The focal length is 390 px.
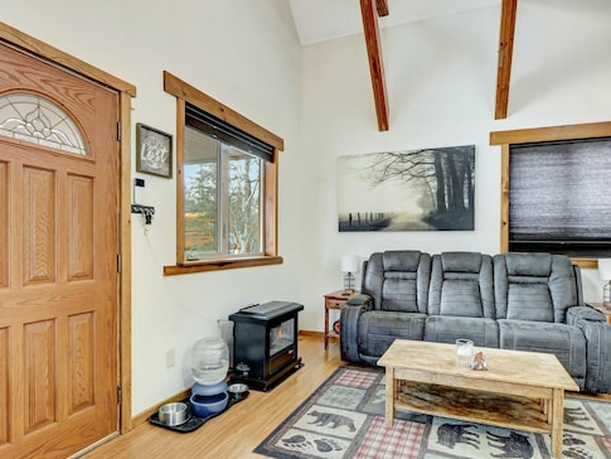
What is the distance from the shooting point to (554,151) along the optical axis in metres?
4.15

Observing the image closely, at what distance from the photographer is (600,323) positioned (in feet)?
10.1

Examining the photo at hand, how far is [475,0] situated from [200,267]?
4.17 metres

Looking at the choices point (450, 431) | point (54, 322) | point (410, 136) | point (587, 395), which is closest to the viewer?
point (54, 322)

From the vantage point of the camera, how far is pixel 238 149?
3.88 metres

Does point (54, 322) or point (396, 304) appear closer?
point (54, 322)

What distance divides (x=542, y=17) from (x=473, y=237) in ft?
8.08

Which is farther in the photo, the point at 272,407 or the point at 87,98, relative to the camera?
the point at 272,407

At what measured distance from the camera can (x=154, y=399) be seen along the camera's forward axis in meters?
2.66

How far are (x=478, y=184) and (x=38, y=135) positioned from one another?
4.08 meters

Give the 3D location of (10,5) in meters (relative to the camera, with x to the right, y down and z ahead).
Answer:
(-1.39, -1.06, 1.86)

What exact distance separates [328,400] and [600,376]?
2138 millimetres

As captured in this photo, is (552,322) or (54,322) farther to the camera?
(552,322)

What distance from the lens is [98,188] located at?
7.51 ft

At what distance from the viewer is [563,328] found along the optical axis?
3199 millimetres

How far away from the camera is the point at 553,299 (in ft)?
11.9

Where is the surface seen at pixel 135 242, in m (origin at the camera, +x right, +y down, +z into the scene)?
(-1.11, 0.09, 2.54)

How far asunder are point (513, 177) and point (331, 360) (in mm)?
2800

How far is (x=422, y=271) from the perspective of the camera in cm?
408

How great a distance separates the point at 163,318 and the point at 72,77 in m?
1.61

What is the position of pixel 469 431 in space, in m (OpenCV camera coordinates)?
(1.04, 1.29, 2.45)

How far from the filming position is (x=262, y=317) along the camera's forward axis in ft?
10.5

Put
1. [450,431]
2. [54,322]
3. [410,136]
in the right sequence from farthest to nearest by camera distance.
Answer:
[410,136], [450,431], [54,322]
